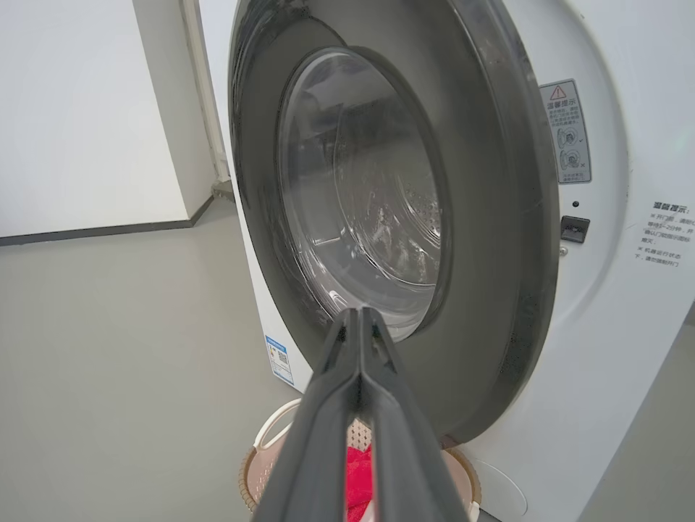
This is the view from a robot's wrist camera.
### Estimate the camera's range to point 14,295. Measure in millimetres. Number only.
1220

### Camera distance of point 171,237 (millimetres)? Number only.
1691

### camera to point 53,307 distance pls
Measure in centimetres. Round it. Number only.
114

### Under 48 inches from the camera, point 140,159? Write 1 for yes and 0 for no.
0

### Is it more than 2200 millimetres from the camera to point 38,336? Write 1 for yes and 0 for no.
0

